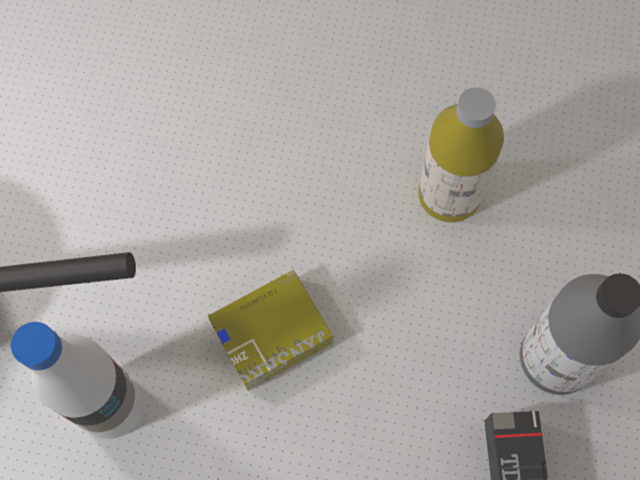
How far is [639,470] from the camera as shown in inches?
31.56

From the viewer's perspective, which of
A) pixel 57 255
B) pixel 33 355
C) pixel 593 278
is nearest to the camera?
pixel 33 355

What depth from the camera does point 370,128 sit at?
92.4cm

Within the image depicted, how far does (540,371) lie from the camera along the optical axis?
2.595 ft

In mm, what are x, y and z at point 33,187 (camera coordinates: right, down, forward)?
(-285, -52, 905)

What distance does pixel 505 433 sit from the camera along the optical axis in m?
0.775

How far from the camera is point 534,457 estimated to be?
0.768m

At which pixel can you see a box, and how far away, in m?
(270, 329), 0.822 m

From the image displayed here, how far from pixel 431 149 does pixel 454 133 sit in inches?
1.55

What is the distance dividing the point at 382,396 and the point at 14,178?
1.389 feet

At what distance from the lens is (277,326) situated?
2.700ft

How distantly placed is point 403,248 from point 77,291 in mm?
314

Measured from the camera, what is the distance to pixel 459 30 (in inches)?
37.95

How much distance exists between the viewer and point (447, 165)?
77.9 centimetres

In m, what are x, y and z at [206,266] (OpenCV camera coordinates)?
(-0.109, 0.025, 0.874)

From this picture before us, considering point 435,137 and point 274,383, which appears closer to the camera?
point 435,137

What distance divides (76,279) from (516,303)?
0.401 m

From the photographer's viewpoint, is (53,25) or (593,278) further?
(53,25)
